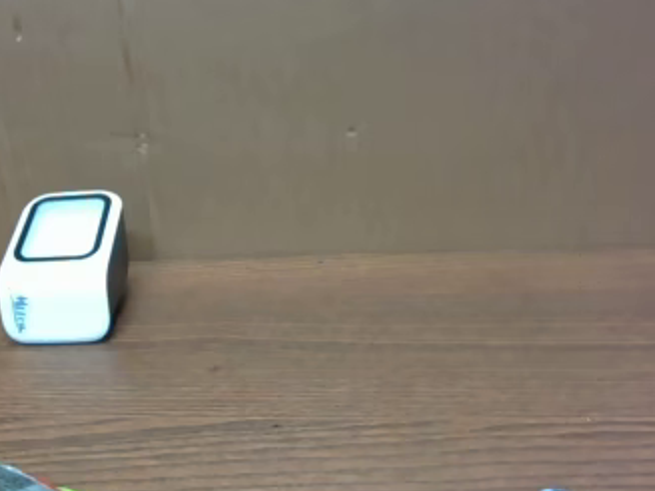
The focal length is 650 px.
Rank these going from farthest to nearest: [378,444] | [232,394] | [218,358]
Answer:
1. [218,358]
2. [232,394]
3. [378,444]

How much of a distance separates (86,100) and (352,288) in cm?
29.9

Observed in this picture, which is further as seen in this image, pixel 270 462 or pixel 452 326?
pixel 452 326

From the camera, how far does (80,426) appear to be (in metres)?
0.393

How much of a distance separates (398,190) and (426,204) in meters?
0.029

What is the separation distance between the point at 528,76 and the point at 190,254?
340 mm

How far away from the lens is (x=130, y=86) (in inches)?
22.88

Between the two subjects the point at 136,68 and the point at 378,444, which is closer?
the point at 378,444

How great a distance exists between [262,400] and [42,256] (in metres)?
0.214

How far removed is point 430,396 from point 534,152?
0.278 meters

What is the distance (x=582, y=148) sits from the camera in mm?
613

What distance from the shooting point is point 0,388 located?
0.431m

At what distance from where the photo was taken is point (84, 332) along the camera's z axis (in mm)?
484

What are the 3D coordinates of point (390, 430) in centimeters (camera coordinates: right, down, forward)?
(3.7, 11.2, 39.7)

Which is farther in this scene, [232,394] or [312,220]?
[312,220]

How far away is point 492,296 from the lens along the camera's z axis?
1.831ft

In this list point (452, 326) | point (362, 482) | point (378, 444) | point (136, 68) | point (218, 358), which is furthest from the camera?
point (136, 68)

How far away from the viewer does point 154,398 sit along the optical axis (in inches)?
16.61

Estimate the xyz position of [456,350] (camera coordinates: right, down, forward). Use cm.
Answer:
(8.9, 7.6, 48.2)

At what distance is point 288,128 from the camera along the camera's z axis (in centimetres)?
59.9

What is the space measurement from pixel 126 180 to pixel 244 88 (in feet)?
0.473

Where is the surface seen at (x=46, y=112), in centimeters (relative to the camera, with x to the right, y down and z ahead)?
(-26.5, -12.7, 58.6)

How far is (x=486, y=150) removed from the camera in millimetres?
612
